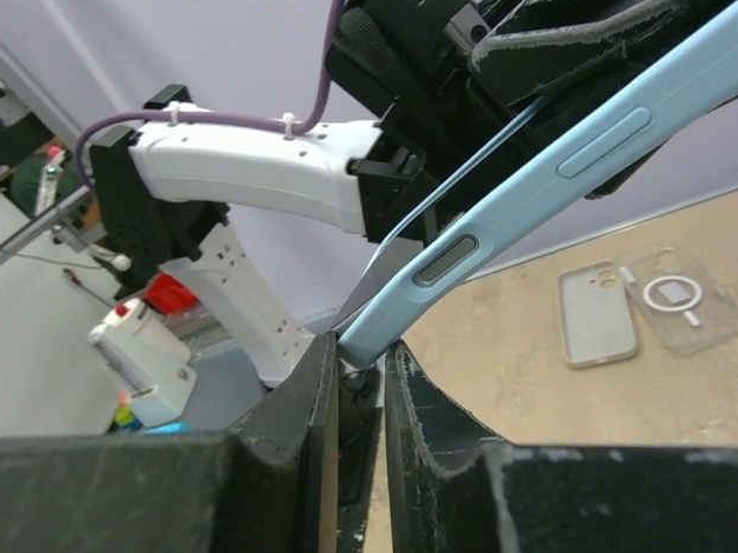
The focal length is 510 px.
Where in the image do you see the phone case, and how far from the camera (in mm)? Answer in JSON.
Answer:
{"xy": [522, 201], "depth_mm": 100}

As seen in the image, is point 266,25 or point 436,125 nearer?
point 436,125

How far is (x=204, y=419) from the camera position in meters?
0.867

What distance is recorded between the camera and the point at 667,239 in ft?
2.032

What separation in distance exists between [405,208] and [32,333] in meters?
2.794

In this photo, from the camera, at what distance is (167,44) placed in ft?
2.518

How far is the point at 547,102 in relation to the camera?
15.2 cm

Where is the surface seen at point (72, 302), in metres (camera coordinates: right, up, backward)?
(-1.605, -0.144, -2.746)

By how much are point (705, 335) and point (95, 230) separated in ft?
3.937

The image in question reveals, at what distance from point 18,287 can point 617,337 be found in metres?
2.828

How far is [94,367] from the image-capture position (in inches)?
106.98

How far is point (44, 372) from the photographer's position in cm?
247.8

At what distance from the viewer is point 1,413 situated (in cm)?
225.7

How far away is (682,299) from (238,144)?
48.3cm

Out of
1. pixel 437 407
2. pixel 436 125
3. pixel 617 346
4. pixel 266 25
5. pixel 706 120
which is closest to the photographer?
pixel 437 407

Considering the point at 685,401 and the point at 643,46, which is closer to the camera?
the point at 643,46

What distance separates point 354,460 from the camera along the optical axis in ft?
2.043

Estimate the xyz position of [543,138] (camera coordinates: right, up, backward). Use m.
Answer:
(0.054, 0.043, -0.159)
